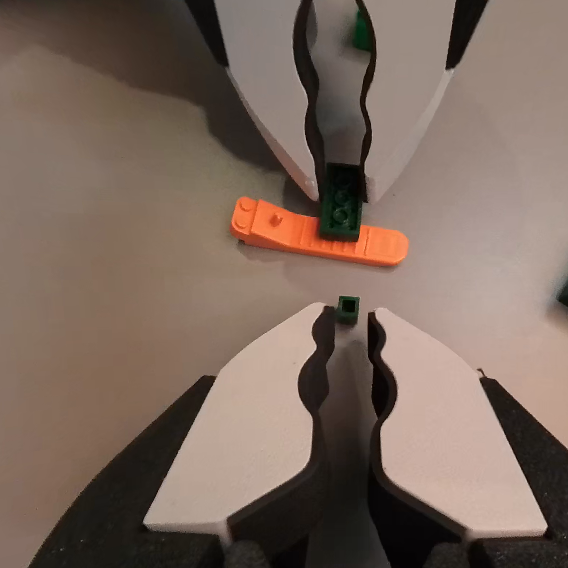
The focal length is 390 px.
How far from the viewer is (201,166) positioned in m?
0.196

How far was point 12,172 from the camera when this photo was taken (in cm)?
20.6

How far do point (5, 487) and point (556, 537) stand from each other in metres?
0.174

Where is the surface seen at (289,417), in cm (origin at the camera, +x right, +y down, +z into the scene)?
(0.2, 2.9, 8.0)

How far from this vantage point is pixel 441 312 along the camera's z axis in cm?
15.2

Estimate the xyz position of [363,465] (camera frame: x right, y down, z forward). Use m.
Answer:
(0.030, 0.067, 0.132)

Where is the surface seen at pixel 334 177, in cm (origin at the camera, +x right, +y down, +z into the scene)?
(2.3, -4.2, 16.9)

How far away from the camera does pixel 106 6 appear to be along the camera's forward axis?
0.242m

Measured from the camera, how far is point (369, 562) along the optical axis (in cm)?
11.9

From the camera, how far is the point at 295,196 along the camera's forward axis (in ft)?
0.600

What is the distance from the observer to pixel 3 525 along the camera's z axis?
143mm

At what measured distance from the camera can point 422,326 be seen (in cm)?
15.1

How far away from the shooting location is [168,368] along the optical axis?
159 mm
